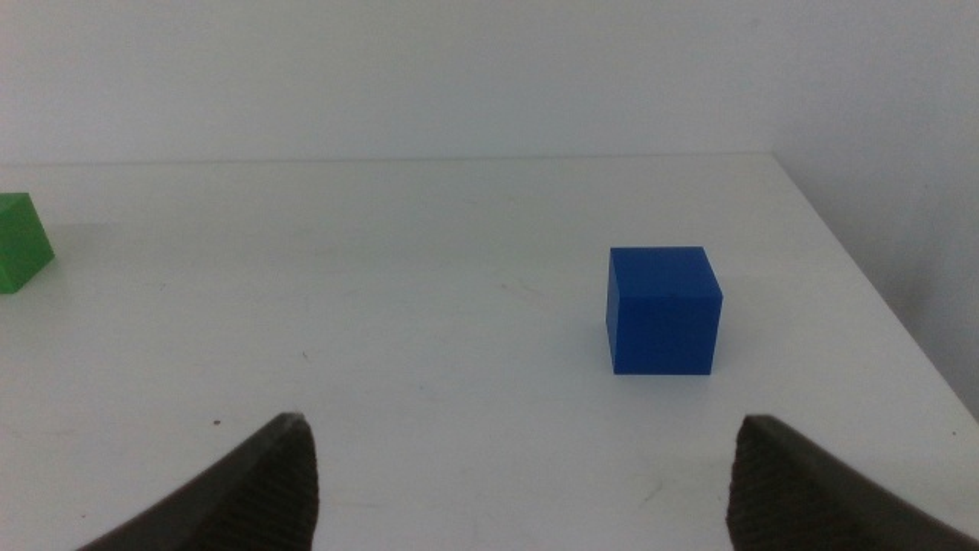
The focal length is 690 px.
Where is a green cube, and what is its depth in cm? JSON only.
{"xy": [22, 241], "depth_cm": 47.0}
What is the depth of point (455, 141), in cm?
63.0
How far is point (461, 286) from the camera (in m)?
0.454
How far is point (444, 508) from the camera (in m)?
0.306
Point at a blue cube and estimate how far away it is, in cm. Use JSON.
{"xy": [663, 309], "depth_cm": 35.0}
